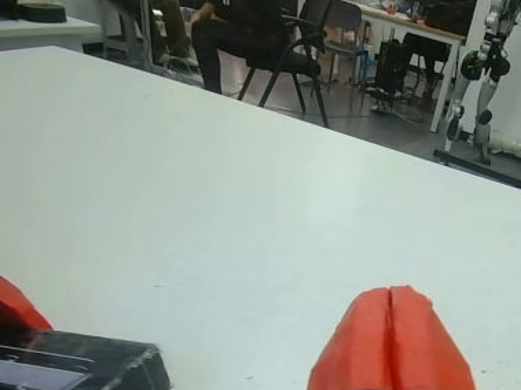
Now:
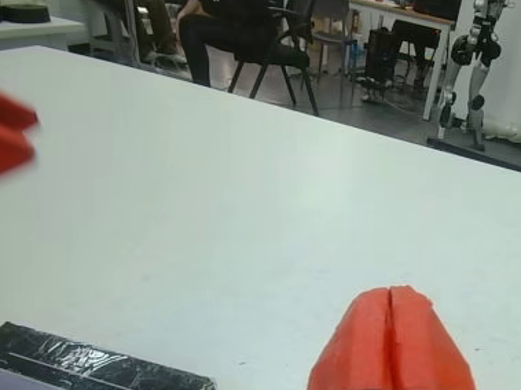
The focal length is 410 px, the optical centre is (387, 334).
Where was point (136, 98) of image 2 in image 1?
[150, 103]
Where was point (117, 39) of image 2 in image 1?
[131, 39]
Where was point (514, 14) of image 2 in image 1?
out of view
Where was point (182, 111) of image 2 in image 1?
[195, 118]
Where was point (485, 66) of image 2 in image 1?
[494, 82]
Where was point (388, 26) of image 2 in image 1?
[399, 39]
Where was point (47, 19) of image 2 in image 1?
[63, 19]
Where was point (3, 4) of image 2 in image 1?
[20, 3]
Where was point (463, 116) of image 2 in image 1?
[471, 129]
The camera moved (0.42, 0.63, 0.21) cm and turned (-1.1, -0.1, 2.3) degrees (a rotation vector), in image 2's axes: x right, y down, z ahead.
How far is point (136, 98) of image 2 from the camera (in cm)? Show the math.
Same point in image 1: (150, 103)
Lens distortion: small
Corrected for the turn = (150, 103) rotated by (1.1, 0.1, -2.3) degrees = (139, 103)
Shift in y = 103 − 98 = 5 px, too small to triangulate
Depth ≈ 56.8 cm
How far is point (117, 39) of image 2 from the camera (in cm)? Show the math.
Same point in image 1: (131, 39)
Lens distortion: too large to triangulate
Depth ≈ 325.7 cm
